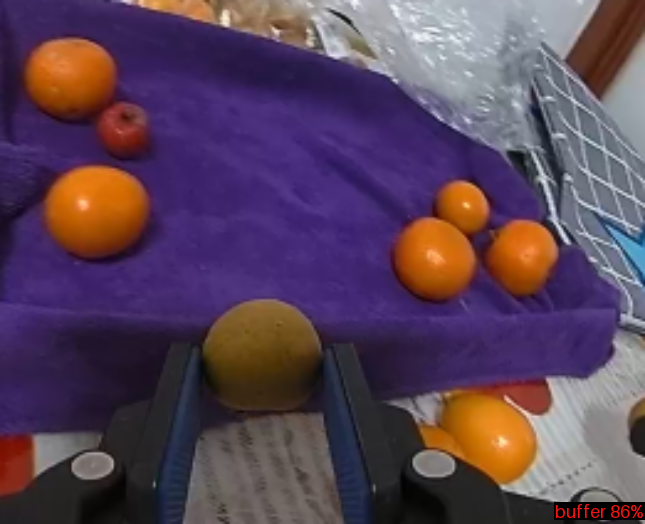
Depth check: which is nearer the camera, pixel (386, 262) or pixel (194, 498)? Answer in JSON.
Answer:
{"value": "pixel (194, 498)"}
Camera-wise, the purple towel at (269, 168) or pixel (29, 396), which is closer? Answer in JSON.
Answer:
{"value": "pixel (29, 396)"}
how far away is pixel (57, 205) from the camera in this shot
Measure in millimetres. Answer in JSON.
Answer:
{"value_mm": 165}
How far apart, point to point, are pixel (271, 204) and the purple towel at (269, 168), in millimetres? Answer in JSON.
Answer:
{"value_mm": 30}
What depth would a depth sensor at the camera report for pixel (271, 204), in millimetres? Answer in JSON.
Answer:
{"value_mm": 257}
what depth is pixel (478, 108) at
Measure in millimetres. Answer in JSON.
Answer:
{"value_mm": 399}
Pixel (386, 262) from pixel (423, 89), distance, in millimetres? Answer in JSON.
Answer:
{"value_mm": 165}
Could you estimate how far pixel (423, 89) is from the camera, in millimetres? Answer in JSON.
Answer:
{"value_mm": 376}
